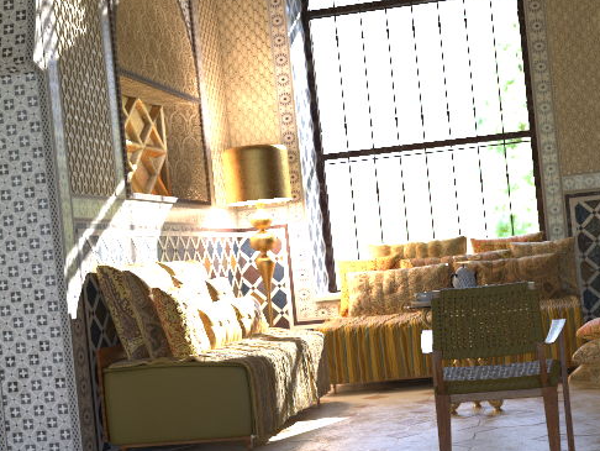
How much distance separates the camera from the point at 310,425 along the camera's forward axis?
968 centimetres

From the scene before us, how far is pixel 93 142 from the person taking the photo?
30.7 ft

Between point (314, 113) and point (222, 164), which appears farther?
point (314, 113)

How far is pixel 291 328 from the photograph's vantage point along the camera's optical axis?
13.2 metres

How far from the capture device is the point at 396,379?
1255cm

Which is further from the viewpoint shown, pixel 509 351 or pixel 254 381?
pixel 254 381

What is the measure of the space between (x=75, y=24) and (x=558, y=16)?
232 inches

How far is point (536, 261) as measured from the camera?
11.9 m

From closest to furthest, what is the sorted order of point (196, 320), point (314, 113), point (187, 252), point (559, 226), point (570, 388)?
1. point (196, 320)
2. point (570, 388)
3. point (187, 252)
4. point (559, 226)
5. point (314, 113)

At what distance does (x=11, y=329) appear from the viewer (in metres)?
8.57

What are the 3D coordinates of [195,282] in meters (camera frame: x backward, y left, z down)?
(-10.00, 0.95, 0.52)

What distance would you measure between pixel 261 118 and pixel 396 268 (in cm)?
252

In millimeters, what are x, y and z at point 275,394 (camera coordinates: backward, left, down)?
(-9007, 197, 1398)

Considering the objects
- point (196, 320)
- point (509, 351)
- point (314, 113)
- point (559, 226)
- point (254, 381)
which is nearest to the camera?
point (509, 351)

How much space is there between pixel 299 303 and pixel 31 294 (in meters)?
5.11

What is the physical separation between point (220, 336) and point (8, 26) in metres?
3.09

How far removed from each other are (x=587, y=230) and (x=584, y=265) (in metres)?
0.40

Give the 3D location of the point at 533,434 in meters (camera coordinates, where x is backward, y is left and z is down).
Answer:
(-8.06, -1.75, 1.56)

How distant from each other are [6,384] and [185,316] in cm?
148

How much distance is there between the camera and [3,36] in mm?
8510

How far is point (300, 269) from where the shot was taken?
43.3 feet

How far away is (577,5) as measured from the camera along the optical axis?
12498mm
